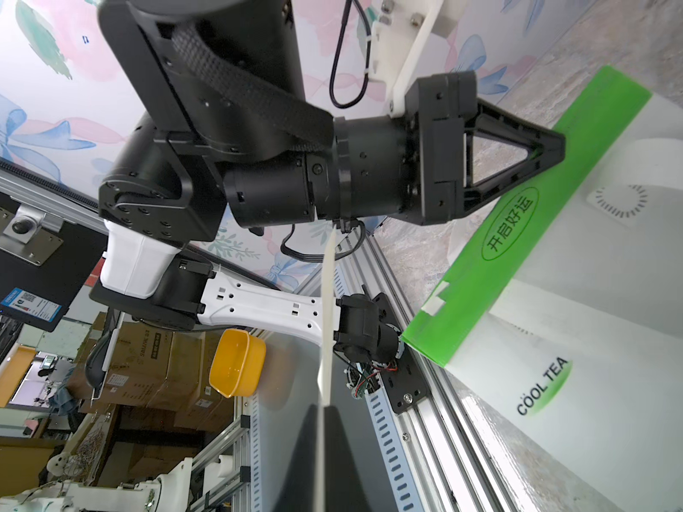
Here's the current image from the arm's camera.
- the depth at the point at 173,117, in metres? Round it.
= 0.13
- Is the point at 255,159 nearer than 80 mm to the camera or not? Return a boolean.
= false
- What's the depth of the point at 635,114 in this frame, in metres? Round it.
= 0.18
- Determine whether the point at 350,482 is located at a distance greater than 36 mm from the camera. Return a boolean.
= true
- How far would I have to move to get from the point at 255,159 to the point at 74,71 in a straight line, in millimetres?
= 510
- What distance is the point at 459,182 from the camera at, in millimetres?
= 140
